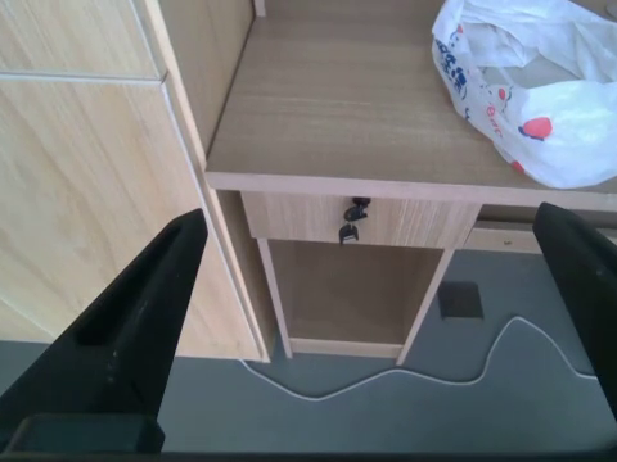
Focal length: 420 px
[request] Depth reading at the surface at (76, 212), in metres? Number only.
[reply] 0.530
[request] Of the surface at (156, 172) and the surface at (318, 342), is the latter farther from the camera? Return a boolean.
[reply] True
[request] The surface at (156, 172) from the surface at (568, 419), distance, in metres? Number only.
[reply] 1.010
